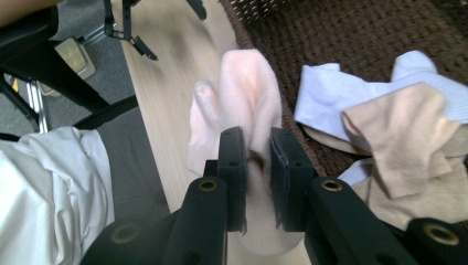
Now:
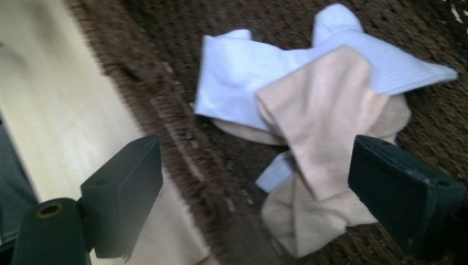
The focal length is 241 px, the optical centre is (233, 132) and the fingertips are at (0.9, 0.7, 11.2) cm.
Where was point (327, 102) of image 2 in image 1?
[406, 122]
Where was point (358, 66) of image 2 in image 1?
[434, 98]
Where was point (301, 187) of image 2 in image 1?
[376, 187]
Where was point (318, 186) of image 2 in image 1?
[393, 185]
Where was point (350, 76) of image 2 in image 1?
[427, 105]
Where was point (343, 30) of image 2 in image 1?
[420, 71]
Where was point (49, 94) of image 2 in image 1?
[175, 96]
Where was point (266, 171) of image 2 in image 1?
[344, 173]
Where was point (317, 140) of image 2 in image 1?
[394, 150]
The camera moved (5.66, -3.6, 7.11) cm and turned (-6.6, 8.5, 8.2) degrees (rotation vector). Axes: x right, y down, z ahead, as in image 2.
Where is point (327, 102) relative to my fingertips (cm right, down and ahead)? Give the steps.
In image 1: (406, 122)
Lens distortion: small
Without the rotation = (406, 122) rotated by (6.6, -8.5, -8.2) degrees = (354, 76)
Parallax in x = 354 - 327 = 27 px
Pixels from centre = 354 - 233 = 121 px
Depth = (focal length × move right - pixels from centre × move ahead) / parallax = (241 × 5.66 - 121 × 7.11) / 27 = (1364.06 - 860.31) / 27 = 503.75 / 27 = 18.7 cm
Right of the camera = (x - centre x) × depth / focal length = (327 - 233) × 18.7 / 241 = 7.3 cm
Down from the camera = (y - centre y) × depth / focal length = (102 - 132) × 18.7 / 241 = -2.3 cm
From the fingertips = (right, down, depth) - fingertips = (7.3, -2.3, 18.7) - (0.9, 0.7, 11.2) = (6.4, -3.0, 7.5) cm
Between the fingers? no
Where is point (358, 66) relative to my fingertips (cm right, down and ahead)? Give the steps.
In image 1: (434, 98)
Lens distortion: small, but the shift is too small to rely on once the turn is undone
Depth ≈ 17.3 cm
Right of the camera = (x - centre x) × depth / focal length = (358 - 233) × 17.3 / 241 = 9.0 cm
Down from the camera = (y - centre y) × depth / focal length = (66 - 132) × 17.3 / 241 = -4.7 cm
From the fingertips = (right, down, depth) - fingertips = (9.0, -4.7, 17.3) - (0.9, 0.7, 11.2) = (8.1, -5.4, 6.1) cm
Between the fingers? no
